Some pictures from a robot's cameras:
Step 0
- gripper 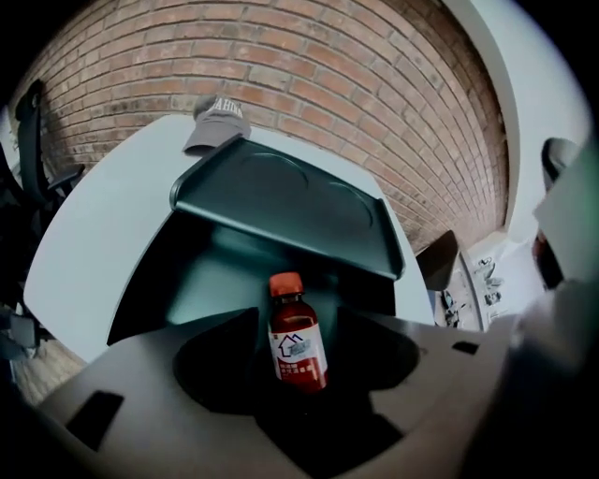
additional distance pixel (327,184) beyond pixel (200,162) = 8.4 cm.
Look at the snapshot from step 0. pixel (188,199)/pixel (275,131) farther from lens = Pixel (275,131).
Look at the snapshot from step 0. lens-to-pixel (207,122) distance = 19.8 cm.
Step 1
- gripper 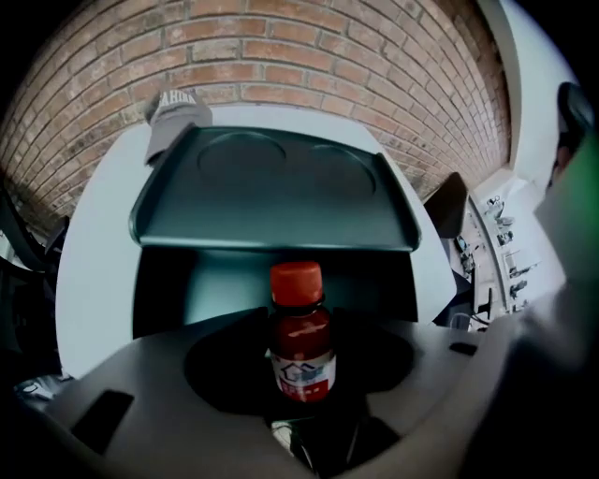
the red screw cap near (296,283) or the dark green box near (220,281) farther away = The dark green box.
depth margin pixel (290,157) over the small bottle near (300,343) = 6.0 cm.
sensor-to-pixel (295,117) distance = 32.2 cm.
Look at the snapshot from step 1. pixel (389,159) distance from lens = 34.2 cm.
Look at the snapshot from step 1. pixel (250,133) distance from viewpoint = 13.2 cm.
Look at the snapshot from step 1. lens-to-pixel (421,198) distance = 112.2 cm.
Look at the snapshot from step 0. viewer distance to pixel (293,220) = 12.8 cm.
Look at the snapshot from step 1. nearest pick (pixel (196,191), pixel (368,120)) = Pixel (196,191).
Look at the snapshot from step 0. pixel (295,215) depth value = 13.3 cm.
